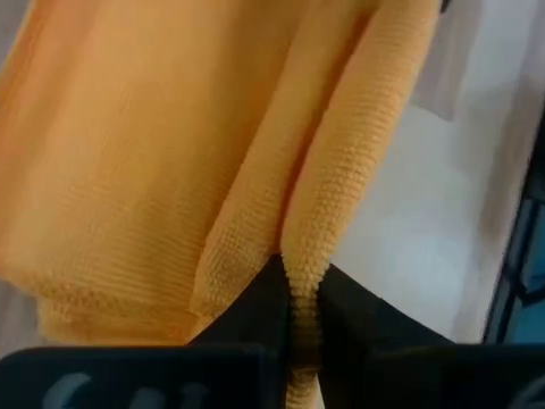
> How far away from the viewer does pixel [452, 52] sit? Report lengths in cm.
15
> From the camera's point of view, how much farther is pixel [436, 257] than pixel [122, 240]? Report lengths in cm.
5
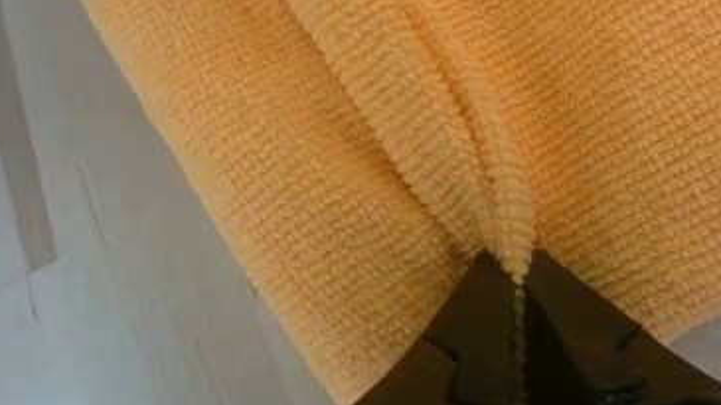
> How far away from the viewer does pixel [107, 72] sit? Report lengths in cm.
15
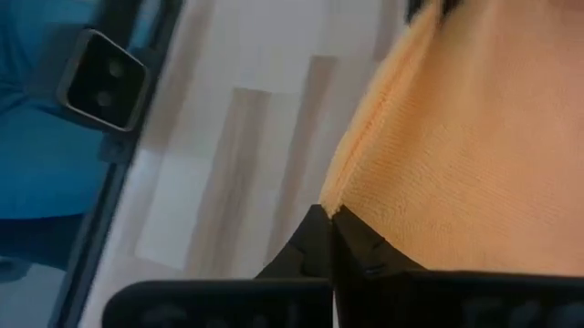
> How far away from the viewer does pixel [360, 71] sit? Report lengths in cm.
16
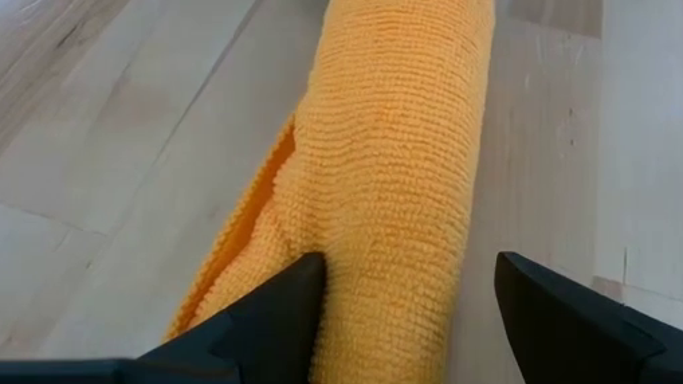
> How far away from the viewer does pixel [486, 325] sit? Report lengths in cm.
12
